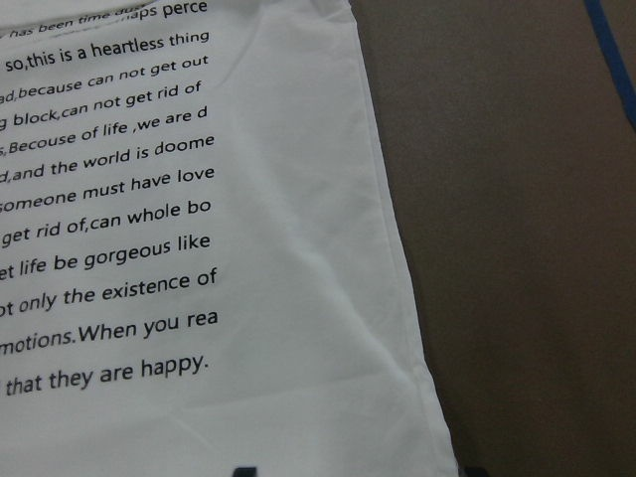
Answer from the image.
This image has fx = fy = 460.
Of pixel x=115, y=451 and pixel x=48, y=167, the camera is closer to pixel x=115, y=451.
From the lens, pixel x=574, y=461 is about 20.4 centimetres away.
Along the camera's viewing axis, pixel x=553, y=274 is 23.6 centimetres out.
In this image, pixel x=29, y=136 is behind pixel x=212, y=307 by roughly 5.9 centimetres.
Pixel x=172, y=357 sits 24.1 centimetres from the camera.
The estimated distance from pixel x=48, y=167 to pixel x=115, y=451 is 18.2 centimetres.
